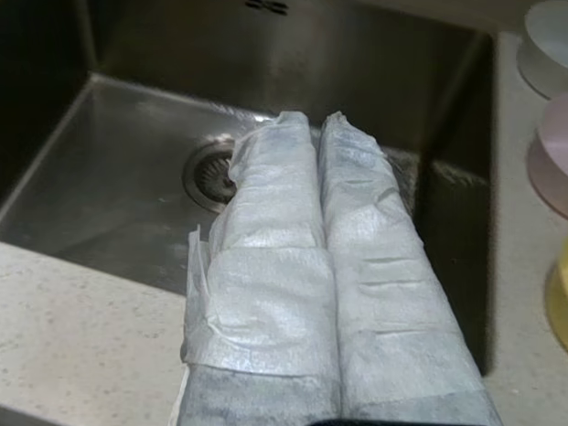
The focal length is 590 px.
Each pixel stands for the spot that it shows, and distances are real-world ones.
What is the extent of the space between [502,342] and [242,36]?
0.466m

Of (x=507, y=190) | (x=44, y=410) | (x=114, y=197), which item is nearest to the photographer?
(x=44, y=410)

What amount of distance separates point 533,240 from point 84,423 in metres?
0.342

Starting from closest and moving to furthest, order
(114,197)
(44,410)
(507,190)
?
1. (44,410)
2. (507,190)
3. (114,197)

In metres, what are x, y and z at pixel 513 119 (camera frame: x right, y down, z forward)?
(0.208, -0.086, 0.540)

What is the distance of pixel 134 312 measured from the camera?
0.383m

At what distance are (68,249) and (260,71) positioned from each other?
1.040 ft

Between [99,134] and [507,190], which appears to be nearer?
[507,190]

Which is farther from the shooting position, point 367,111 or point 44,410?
point 367,111

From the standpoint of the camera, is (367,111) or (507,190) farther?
(367,111)

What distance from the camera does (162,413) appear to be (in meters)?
0.348

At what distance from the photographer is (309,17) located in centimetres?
66.2

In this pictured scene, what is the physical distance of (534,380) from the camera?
389 mm

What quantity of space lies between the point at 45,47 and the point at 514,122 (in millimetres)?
526

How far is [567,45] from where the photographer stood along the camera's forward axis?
56.1 centimetres

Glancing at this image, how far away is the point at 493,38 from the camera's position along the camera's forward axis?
61.7cm

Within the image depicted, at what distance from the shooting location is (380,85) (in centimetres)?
71.4

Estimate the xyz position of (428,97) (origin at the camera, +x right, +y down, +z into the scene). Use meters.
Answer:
(0.173, -0.140, 0.709)

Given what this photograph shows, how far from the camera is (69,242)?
0.658m

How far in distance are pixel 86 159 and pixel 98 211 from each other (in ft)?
0.282

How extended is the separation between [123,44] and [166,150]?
0.149 m

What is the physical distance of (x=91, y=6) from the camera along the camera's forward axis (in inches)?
28.02

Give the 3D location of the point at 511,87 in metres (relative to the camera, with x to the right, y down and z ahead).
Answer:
(0.218, -0.121, 0.568)
